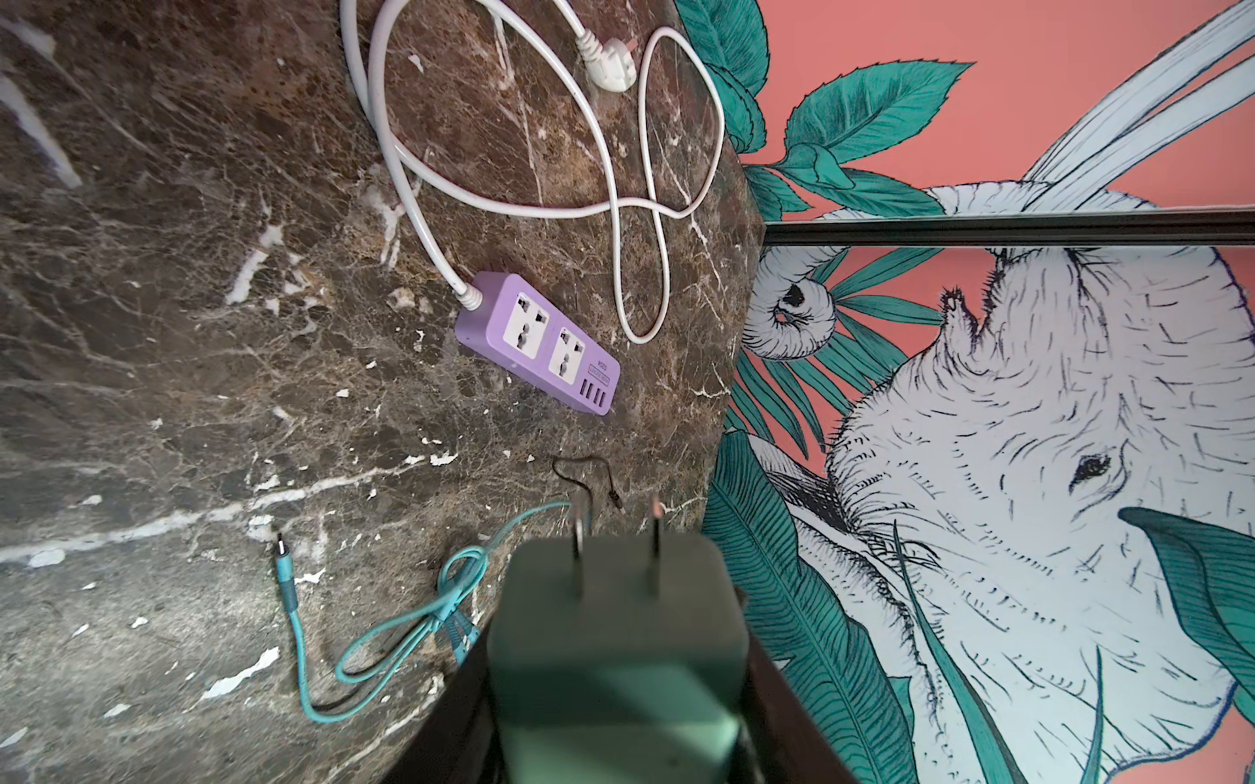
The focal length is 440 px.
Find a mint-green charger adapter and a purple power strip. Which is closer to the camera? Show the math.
Mint-green charger adapter: at (612, 631), depth ≈ 6.7 cm
Purple power strip: at (536, 342), depth ≈ 31.1 cm
Compare the depths: 6.7 < 31.1
Closer: mint-green charger adapter
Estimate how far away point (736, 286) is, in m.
0.716
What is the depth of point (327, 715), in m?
0.250
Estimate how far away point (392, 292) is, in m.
0.252
